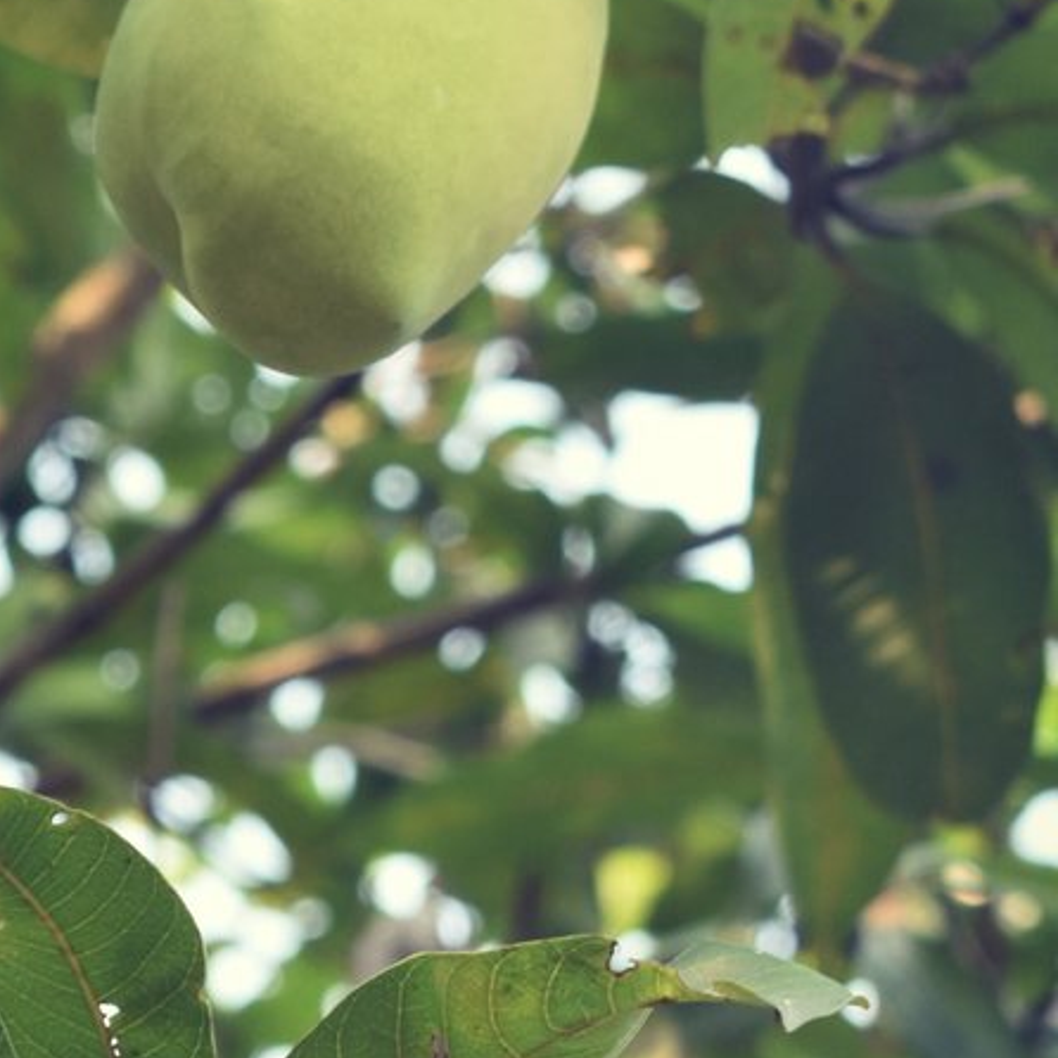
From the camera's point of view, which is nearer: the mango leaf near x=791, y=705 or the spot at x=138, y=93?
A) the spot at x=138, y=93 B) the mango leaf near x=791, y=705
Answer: A
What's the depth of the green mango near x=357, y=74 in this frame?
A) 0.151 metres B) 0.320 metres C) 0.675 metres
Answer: C
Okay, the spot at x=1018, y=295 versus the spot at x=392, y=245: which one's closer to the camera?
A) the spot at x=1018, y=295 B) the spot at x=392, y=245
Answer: B
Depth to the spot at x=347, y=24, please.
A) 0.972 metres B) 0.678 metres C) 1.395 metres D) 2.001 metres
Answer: B
